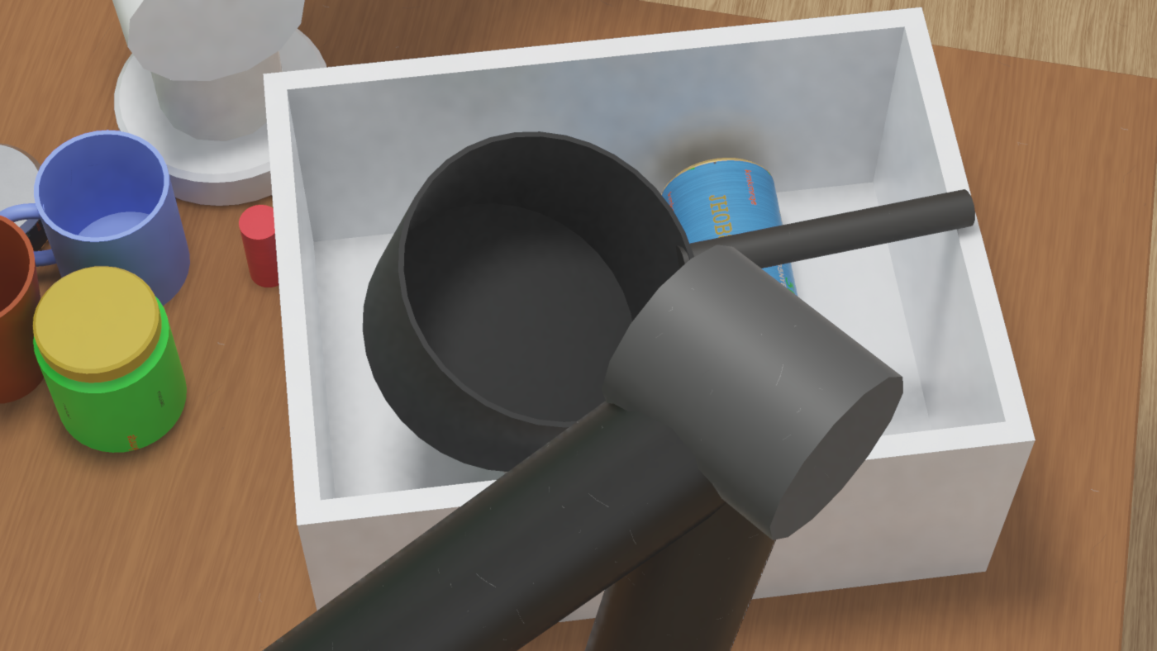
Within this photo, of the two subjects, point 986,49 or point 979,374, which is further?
point 986,49

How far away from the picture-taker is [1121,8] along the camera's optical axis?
237.6 cm

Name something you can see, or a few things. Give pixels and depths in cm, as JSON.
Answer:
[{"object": "cylinder", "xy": [260, 244], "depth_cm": 144.7}, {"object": "jar", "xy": [109, 358], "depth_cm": 134.6}]

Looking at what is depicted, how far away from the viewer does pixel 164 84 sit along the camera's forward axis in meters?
1.471

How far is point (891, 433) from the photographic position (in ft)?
4.708

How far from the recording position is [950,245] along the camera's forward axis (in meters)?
1.332

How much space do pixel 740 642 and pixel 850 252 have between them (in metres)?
0.286

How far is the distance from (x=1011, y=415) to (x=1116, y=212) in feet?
1.057

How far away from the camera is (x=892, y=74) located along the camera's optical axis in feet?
4.690

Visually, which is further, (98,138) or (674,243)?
(98,138)

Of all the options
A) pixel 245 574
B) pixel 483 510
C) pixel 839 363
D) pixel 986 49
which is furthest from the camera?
pixel 986 49

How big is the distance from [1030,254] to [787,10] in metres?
0.914

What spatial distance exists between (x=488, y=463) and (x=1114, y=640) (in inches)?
15.61

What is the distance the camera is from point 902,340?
4.821 feet

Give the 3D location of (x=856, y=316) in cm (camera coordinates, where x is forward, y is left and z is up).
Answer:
(147.8, -17.9, 0.6)

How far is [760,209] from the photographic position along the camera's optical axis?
143.9cm

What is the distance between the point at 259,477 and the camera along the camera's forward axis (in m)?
1.420

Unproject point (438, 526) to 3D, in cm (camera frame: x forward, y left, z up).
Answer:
(87.4, 5.3, -7.7)
